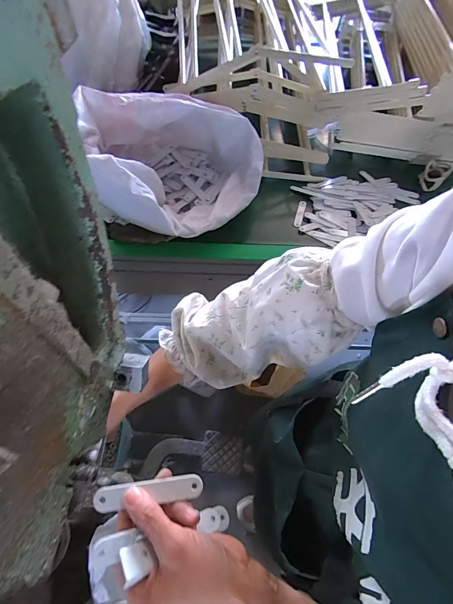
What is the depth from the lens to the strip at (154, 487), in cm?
27.8
